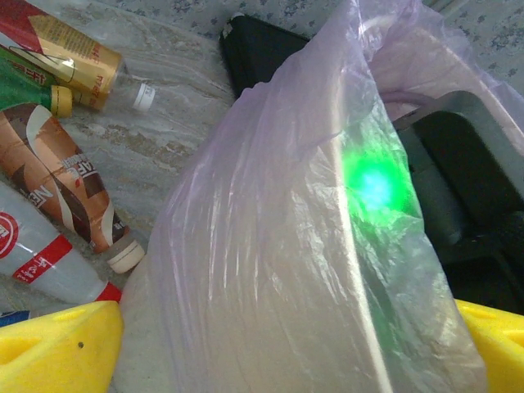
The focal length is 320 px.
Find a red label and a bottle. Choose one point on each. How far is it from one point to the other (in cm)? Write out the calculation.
Red label: pixel (59, 247), depth ≈ 25.5 cm
Bottle: pixel (50, 169), depth ≈ 26.0 cm
Offset across the image ≈ 6.4 cm
Depth offset = 26.0 - 25.5 = 0.5 cm
Distance = √(offset across the image² + depth offset²) = √(6.4² + 0.5²) = 6.4 cm
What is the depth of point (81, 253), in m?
0.302
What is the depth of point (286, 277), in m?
0.065
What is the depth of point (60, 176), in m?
0.264
